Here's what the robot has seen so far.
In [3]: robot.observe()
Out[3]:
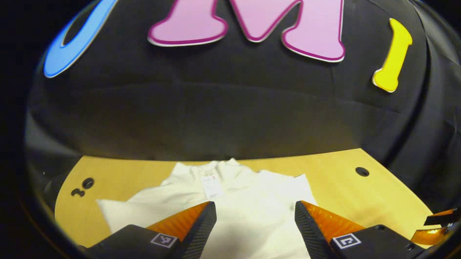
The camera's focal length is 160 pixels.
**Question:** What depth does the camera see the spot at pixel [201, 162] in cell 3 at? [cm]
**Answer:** 40.0

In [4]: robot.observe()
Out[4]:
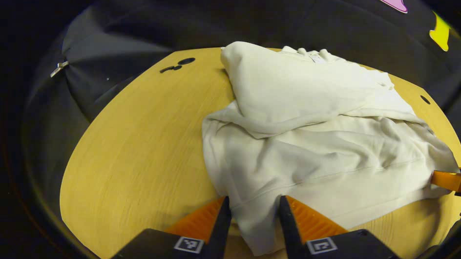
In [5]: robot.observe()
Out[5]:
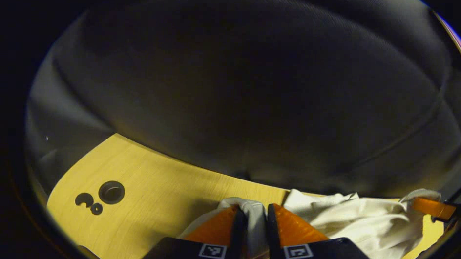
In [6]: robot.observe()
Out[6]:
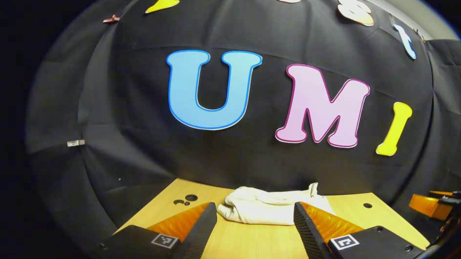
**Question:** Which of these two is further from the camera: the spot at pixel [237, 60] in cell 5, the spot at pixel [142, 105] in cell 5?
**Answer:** spot at pixel [142, 105] in cell 5

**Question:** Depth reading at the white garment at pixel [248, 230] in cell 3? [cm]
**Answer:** 24.1

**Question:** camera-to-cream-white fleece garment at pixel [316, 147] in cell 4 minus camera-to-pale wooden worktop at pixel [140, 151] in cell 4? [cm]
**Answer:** -5.3

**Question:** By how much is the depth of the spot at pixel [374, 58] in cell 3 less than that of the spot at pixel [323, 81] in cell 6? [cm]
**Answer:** 24.1

